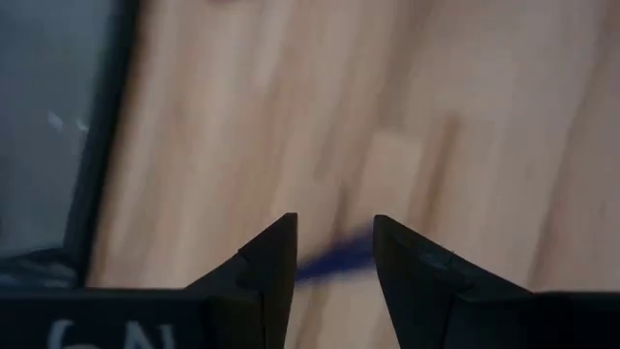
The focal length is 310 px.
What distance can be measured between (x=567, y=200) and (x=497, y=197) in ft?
0.149

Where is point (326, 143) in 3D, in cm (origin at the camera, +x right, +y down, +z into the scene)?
(1.3, -2.8, 26.8)

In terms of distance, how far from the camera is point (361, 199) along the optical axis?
25.9 cm

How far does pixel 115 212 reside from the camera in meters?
0.322

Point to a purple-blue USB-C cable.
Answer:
[329, 261]

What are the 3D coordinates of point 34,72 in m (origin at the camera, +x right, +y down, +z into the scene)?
(-0.313, -0.118, 0.350)

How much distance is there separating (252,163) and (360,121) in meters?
0.103

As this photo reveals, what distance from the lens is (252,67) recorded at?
28.7 cm

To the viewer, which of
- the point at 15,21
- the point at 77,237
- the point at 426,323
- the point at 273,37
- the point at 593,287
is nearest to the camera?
the point at 426,323

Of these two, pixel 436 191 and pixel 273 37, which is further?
pixel 273 37

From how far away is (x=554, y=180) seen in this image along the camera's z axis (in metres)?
0.225

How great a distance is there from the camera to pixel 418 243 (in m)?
0.082

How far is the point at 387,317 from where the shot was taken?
252 millimetres

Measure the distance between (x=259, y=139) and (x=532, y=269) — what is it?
0.240 metres

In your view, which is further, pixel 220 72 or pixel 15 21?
pixel 15 21

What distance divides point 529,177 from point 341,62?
0.171 m

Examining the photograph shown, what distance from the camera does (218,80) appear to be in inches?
11.62

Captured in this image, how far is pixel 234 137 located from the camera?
28.9 cm
